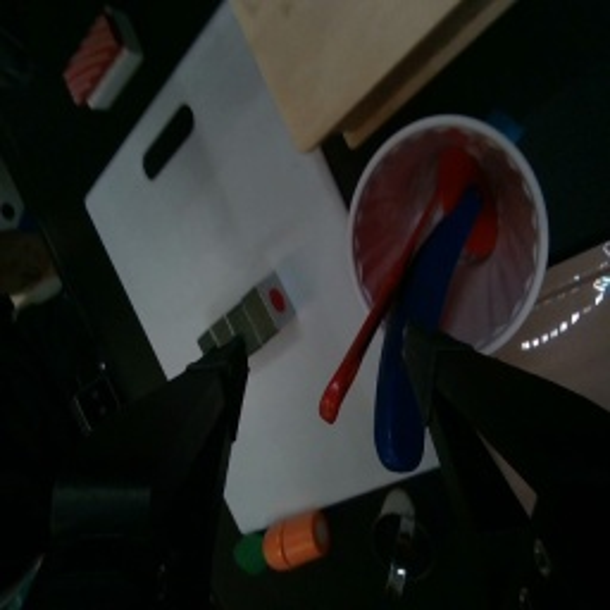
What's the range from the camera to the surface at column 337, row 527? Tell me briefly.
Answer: About 40.4cm.
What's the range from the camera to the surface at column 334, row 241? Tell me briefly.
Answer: About 32.1cm.
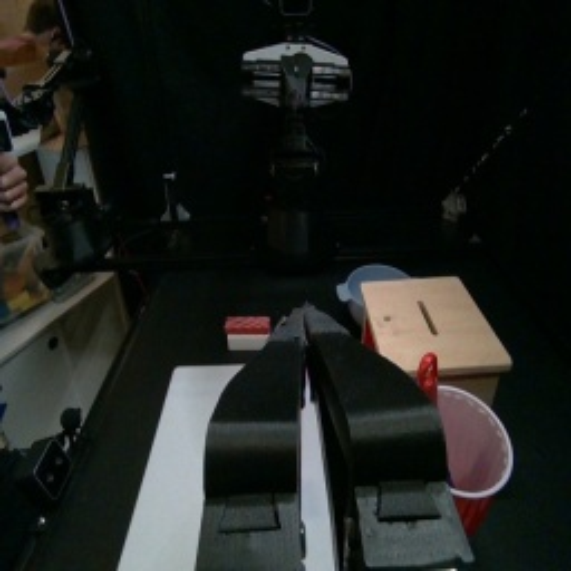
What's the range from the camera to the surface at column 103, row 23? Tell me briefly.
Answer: About 77.5cm.
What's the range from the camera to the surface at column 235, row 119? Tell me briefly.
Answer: About 85.3cm.
